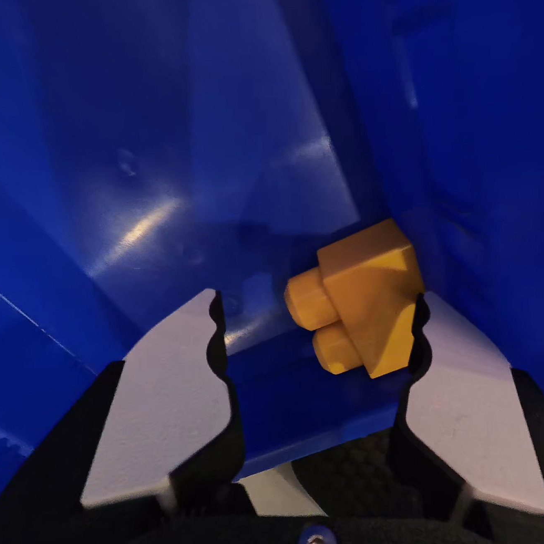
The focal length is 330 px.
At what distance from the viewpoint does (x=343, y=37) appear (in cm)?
11.7

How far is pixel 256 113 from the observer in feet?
0.451

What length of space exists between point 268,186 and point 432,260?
2.93 inches

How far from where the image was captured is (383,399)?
14.8cm

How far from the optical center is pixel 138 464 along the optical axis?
0.211 ft

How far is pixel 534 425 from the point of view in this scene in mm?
62

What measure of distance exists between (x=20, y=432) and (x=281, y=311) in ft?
0.414

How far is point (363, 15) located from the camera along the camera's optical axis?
9.6 cm

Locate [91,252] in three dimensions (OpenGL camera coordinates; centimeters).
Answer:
(-7.9, 0.7, -16.7)

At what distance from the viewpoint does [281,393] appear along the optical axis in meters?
0.183

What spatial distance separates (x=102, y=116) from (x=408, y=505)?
0.512 ft

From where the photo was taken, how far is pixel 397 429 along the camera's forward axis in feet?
0.219

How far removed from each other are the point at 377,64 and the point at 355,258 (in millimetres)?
64

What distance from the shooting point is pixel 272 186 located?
0.149 m

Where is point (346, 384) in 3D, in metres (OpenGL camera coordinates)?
(0.040, -0.059, -0.165)

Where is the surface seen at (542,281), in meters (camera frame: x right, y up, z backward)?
(0.057, -0.002, -0.063)
